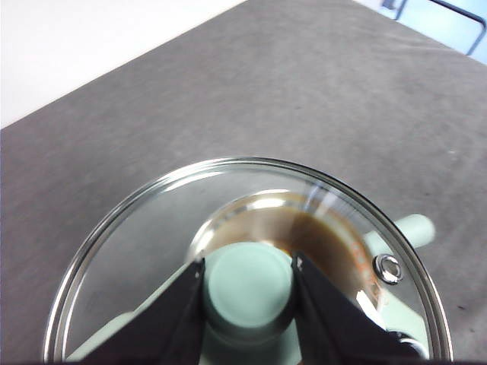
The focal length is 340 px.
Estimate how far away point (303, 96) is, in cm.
60.1
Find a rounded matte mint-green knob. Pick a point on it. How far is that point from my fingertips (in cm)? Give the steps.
Where the fingertips would meet: pixel (252, 265), depth ≈ 12.3 cm
Rounded matte mint-green knob: pixel (247, 287), depth ≈ 10.2 cm
Ahead = object depth − fingertip depth = 10.2 − 12.3 = -2.1 cm
Right of the fingertips ≈ -0.1 cm
Down from the fingertips ≈ 0.1 cm
Straight-line distance = √(ahead² + right² + down²) = √((-2.1)² + (-0.1)² + 0.1²) = 2.1 cm
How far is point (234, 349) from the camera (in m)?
0.11
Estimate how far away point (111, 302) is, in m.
0.14
